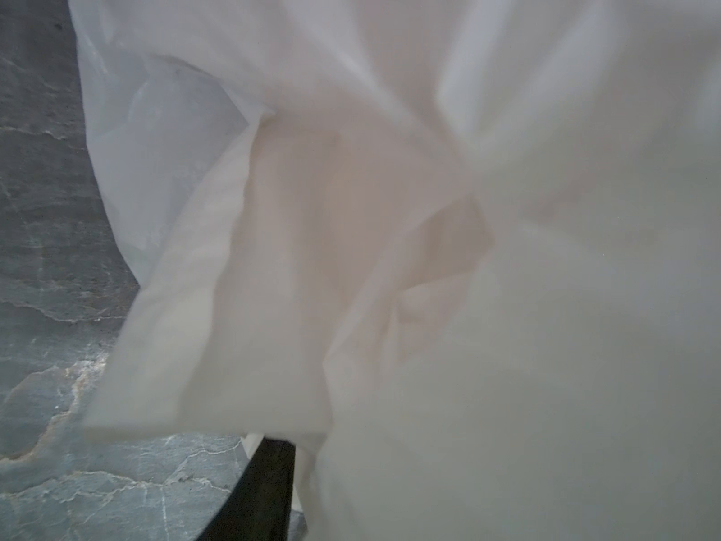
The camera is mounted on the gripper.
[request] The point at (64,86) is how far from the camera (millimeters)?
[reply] about 95 mm
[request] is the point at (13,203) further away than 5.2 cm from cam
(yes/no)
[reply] yes
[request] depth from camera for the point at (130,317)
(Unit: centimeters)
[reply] about 11.1 cm
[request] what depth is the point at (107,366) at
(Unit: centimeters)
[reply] about 11.1 cm
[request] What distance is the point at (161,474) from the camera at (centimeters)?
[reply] about 13.1 cm
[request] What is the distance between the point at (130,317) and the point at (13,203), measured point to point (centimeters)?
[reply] about 5.2 cm
